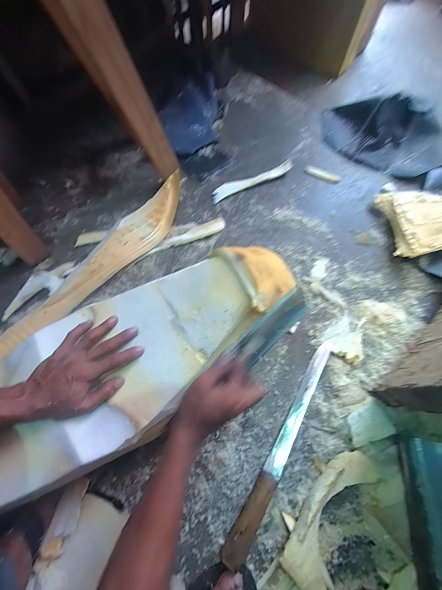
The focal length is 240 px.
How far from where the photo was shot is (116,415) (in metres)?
0.38

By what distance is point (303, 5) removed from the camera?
819 mm

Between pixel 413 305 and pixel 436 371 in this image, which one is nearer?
pixel 436 371

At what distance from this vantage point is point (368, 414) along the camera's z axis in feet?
1.50

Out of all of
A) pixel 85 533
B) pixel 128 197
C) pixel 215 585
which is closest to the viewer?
pixel 215 585

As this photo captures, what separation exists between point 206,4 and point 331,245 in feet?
3.70

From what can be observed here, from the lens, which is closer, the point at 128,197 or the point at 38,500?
the point at 38,500

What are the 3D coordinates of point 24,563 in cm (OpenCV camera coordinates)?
(-30.5, 41.5, 36.9)

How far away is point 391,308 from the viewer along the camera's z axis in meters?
0.52

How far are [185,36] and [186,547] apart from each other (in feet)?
5.21

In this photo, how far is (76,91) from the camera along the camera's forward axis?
31.03 inches

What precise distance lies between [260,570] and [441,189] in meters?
0.88

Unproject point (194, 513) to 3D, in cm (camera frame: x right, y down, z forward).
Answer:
(-4.8, 38.8, 42.3)

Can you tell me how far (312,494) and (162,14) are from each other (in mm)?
1404

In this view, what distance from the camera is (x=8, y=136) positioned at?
0.62 metres

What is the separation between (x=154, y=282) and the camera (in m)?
0.44

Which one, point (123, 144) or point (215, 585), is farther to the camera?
point (123, 144)

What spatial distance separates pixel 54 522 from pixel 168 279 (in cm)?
45.3

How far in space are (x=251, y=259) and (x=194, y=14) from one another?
119.9 cm

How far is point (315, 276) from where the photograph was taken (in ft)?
1.81

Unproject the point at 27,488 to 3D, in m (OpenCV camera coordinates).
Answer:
(-0.279, 0.278, 0.343)

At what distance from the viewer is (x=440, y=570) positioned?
0.37m

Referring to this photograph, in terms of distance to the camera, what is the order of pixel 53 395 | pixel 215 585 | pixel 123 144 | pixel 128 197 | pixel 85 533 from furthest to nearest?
pixel 123 144 > pixel 128 197 > pixel 85 533 > pixel 215 585 > pixel 53 395
